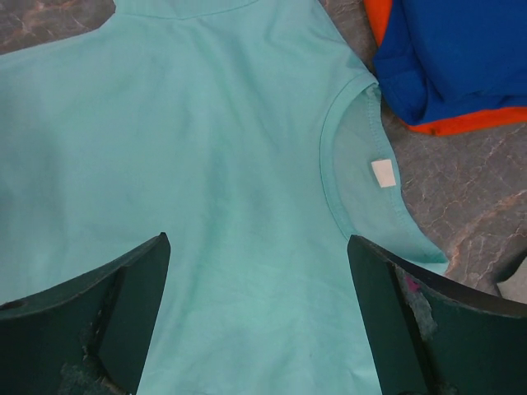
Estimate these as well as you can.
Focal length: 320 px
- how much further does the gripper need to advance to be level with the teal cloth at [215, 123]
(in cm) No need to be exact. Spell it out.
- Seventeen centimetres.
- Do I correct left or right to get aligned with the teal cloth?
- Left.
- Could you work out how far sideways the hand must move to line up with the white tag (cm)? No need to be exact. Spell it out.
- Right by twelve centimetres.
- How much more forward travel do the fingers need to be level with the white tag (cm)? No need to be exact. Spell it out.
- Thirteen centimetres.
